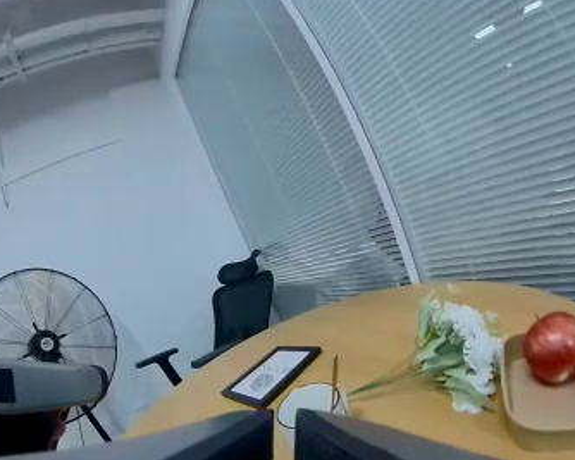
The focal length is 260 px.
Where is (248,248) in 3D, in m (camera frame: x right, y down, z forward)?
(-0.250, 0.119, 1.667)

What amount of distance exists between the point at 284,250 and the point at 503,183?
996mm

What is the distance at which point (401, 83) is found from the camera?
2.024 feet

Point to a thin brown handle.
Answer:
(334, 369)

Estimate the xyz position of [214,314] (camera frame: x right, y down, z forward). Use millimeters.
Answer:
(-447, 503, 1478)

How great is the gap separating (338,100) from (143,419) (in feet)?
3.478

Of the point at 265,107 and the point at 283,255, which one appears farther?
the point at 283,255

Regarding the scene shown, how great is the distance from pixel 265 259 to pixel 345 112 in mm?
972

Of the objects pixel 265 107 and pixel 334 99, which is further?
pixel 265 107

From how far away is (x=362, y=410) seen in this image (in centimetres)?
31.1

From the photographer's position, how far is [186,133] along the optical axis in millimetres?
1719

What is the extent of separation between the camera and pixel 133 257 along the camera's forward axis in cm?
144.9

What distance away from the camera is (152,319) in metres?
1.405

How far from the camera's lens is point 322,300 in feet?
3.958

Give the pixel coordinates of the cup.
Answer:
[312,402]

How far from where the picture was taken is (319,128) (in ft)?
2.941

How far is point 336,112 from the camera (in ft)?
2.686

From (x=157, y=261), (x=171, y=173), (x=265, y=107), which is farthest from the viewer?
(x=171, y=173)

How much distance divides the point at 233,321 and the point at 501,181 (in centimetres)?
132.4
